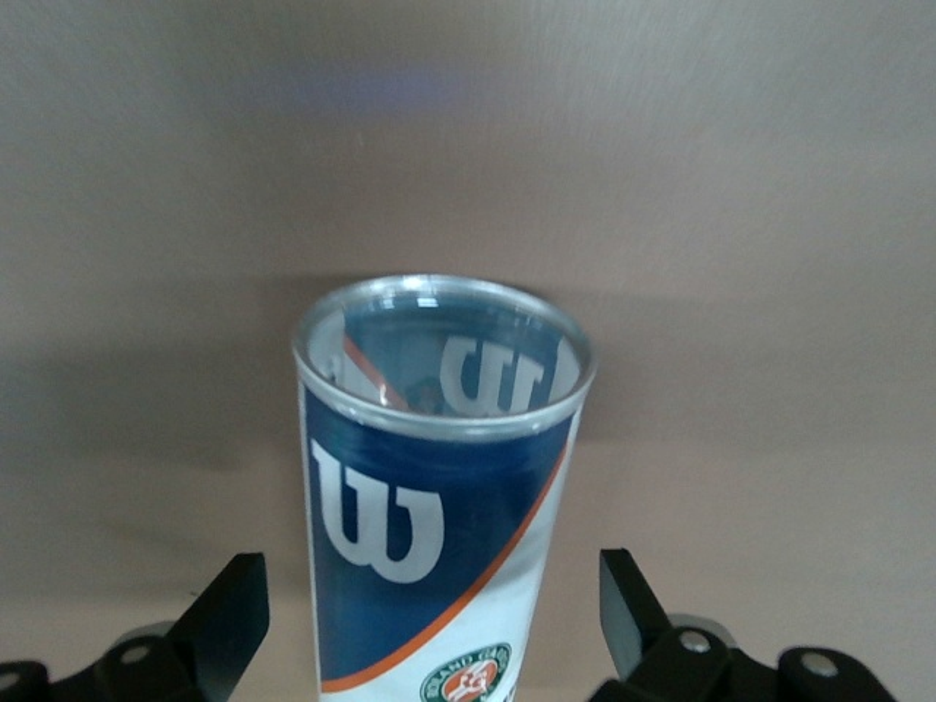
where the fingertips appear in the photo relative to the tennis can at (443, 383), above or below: Below.
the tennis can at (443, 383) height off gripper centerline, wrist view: Up by 49 millimeters.
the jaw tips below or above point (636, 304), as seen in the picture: Below.
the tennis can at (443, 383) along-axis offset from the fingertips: 18 millimeters.
